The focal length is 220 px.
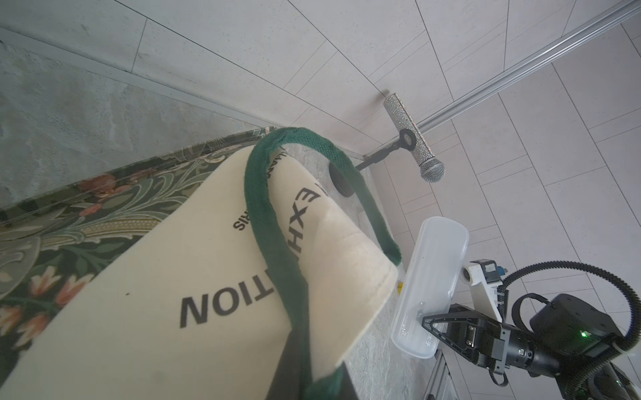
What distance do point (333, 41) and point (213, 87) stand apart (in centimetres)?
22.3

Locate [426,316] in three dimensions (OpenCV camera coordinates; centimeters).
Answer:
(19.2, 16.8, 37.4)

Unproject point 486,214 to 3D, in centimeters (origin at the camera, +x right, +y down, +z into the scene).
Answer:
(55.3, 1.5, 70.8)

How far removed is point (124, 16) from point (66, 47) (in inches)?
3.07

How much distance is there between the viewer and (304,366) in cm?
7.1

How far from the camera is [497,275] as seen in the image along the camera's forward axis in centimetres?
36.2

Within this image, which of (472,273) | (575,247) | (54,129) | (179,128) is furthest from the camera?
(575,247)

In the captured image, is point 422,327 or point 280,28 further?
point 422,327

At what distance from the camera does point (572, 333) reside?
309 millimetres

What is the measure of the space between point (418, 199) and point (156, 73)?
818mm

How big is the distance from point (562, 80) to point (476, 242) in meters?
0.46

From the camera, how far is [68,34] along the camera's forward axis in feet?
0.86

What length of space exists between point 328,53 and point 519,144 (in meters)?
0.63

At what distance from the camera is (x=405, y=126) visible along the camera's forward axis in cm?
53.4

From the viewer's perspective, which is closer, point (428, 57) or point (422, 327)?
point (422, 327)

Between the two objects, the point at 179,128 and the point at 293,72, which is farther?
the point at 293,72

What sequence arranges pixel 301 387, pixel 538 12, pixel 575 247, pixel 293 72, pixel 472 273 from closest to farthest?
1. pixel 301 387
2. pixel 472 273
3. pixel 293 72
4. pixel 538 12
5. pixel 575 247

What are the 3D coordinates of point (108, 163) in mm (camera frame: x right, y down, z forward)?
(-231, -49, 253)

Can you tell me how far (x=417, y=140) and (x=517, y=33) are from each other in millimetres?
318

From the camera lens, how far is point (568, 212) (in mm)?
596

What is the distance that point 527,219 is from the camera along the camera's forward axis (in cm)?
64.8

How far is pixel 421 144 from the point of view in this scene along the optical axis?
0.52 meters

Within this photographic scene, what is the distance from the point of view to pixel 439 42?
468 mm
